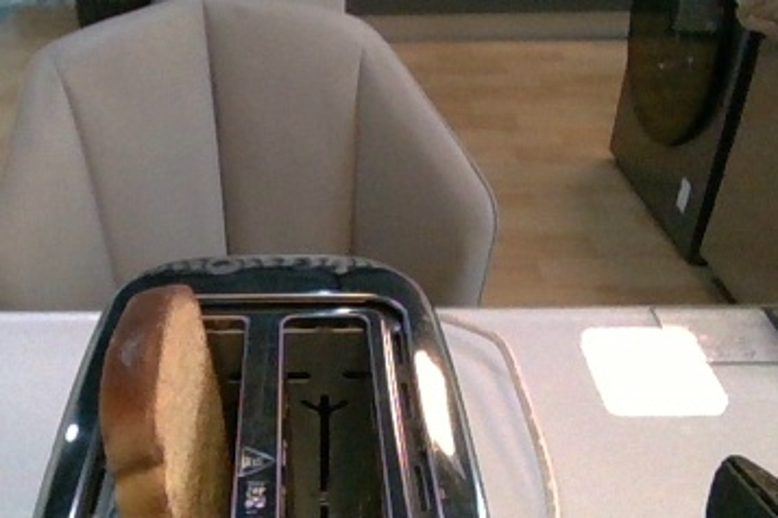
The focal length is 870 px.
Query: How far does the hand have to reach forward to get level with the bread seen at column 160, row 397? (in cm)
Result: 15.6
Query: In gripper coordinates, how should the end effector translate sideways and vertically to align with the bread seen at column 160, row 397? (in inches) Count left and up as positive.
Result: [1.9, -4.2]
